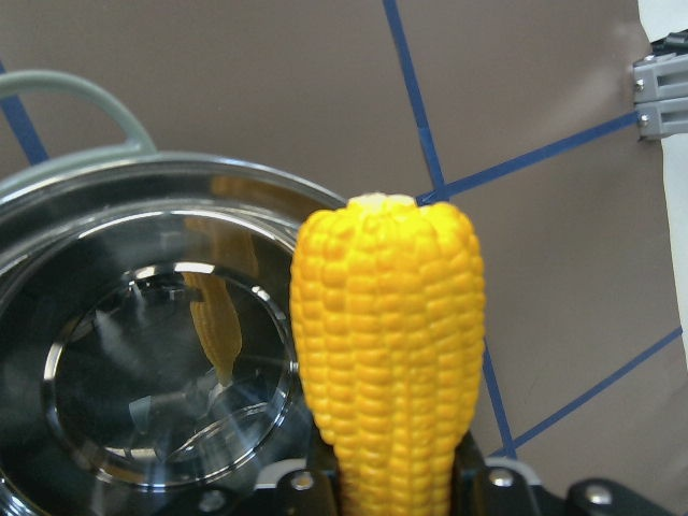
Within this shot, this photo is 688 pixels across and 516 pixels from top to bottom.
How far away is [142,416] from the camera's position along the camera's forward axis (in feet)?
0.95

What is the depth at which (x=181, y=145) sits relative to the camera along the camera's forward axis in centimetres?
29.9

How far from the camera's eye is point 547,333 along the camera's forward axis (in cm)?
44.3

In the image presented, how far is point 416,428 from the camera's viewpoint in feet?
0.40

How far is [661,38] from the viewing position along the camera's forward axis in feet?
1.46

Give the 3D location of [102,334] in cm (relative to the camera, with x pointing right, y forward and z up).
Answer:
(-13.5, 27.2, -4.3)

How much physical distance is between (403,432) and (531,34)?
369 mm

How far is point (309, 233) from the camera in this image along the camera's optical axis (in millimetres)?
121

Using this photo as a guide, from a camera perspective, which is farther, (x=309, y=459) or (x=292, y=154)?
(x=292, y=154)

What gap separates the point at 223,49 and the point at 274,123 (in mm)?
52

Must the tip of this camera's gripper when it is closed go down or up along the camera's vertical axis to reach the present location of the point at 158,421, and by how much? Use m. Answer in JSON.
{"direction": "down", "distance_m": 0.039}

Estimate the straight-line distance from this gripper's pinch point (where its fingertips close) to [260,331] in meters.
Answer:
0.16

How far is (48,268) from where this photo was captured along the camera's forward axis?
238 mm

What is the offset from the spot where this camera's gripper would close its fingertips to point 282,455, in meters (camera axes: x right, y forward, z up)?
(-0.053, 0.144, -0.063)

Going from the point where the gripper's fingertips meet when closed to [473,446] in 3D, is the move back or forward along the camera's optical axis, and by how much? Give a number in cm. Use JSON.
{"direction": "back", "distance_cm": 3.0}

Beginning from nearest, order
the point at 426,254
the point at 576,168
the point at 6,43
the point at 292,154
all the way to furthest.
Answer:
the point at 426,254 → the point at 6,43 → the point at 292,154 → the point at 576,168

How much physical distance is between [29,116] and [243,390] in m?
0.20

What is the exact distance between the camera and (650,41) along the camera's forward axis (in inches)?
17.36

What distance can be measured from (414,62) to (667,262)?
0.34 m

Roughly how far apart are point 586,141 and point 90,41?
381 mm

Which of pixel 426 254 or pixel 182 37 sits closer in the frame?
pixel 426 254

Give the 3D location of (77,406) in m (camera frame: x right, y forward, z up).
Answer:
(-0.148, 0.271, -0.082)

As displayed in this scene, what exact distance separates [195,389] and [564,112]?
0.36 metres

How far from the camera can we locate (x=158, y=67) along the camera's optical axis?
0.29 metres

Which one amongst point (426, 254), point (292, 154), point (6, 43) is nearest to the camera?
point (426, 254)

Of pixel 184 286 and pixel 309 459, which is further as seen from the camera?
pixel 184 286

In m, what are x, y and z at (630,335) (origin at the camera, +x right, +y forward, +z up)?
(0.277, 0.488, -0.078)
